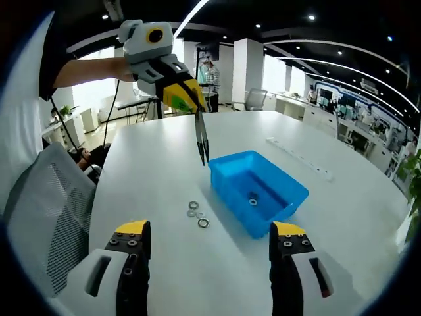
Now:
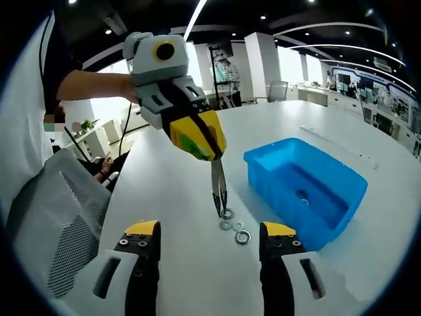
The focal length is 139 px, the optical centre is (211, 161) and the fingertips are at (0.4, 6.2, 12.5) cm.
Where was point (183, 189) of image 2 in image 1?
[159, 186]
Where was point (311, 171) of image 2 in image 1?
[264, 179]
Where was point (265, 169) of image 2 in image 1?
[223, 175]
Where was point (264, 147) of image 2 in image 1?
[225, 157]
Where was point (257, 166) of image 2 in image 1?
[217, 172]
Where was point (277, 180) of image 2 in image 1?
[233, 184]
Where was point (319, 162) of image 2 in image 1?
[270, 172]
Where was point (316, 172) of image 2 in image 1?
[268, 180]
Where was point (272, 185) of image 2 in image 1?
[228, 187]
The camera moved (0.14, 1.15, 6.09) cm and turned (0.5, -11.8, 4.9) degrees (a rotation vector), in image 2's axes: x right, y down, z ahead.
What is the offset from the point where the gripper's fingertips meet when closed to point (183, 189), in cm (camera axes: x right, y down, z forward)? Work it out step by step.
In image 1: (159, 186)
Lens distortion: small
Without the rotation = (159, 186) rotated by (-0.5, 11.8, -4.9) degrees = (192, 189)
Disparity in x = 192 - 183 = 9 px, too small to triangulate
Depth by eye ≈ 23.5 cm
Right of the camera ≈ -4.8 cm
Down from the camera ≈ 4.9 cm
From the fingertips = (right, down, depth) - fingertips = (-4.8, 4.9, 23.5) - (0.4, 6.2, 12.5) = (-5.2, -1.3, 11.0) cm
Between the fingers? no
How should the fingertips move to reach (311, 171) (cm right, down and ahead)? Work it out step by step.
In image 1: (264, 179)
Lens distortion: too large to triangulate
Depth by eye ≈ 19.7 cm
Right of the camera ≈ 17.5 cm
Down from the camera ≈ 1.8 cm
From the fingertips = (right, down, depth) - fingertips = (17.5, 1.8, 19.7) - (0.4, 6.2, 12.5) = (17.1, -4.4, 7.2) cm
Between the fingers? no
